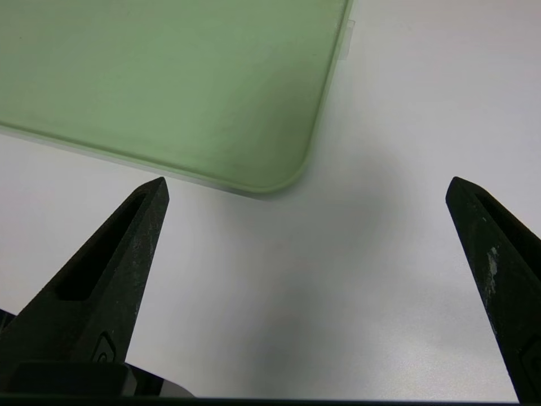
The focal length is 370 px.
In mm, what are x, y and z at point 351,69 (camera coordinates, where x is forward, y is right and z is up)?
(259, 58, 95)

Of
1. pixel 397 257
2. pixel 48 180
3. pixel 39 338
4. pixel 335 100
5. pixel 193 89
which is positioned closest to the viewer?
pixel 39 338

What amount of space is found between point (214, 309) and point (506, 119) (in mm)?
229

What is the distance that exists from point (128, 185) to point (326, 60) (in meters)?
0.177

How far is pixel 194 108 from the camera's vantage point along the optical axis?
0.281 metres

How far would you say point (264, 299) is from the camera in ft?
0.812

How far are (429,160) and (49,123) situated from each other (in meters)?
0.304

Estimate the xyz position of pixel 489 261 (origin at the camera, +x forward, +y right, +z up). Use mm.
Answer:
(89, 54, -14)

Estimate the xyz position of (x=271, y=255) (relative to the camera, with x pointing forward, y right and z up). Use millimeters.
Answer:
(251, 1, -36)

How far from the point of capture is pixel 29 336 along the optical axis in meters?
0.063

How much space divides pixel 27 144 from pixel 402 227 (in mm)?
313

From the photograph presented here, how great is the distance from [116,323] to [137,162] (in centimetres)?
22.6

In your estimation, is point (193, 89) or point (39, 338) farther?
point (193, 89)

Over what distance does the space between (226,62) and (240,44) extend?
1.7 cm

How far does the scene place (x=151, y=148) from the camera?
0.934 feet

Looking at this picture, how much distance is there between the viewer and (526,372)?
0.074 m

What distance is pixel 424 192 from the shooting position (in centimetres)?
23.4

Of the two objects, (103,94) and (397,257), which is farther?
(103,94)

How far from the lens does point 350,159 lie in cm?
24.9

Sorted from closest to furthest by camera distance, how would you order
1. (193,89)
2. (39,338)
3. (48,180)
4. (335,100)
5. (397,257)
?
(39,338) → (397,257) → (335,100) → (193,89) → (48,180)

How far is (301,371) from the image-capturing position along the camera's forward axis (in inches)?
9.24

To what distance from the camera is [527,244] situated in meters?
0.080

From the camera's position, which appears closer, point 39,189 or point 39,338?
point 39,338
